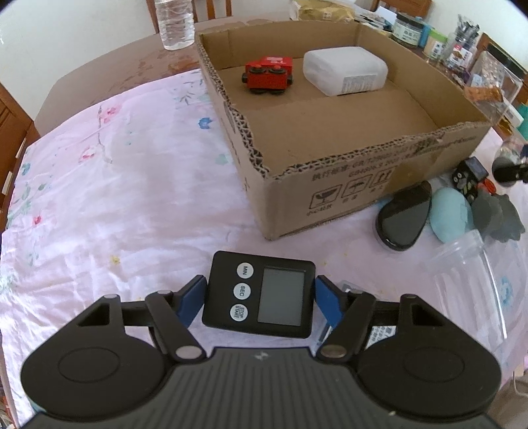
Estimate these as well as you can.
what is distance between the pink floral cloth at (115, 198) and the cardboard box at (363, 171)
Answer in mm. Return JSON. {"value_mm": 200}
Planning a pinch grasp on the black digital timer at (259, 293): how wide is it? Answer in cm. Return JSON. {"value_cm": 6.1}
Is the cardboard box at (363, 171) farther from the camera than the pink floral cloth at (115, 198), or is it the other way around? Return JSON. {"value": "pink floral cloth"}
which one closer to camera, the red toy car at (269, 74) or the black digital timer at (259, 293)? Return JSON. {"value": "black digital timer"}
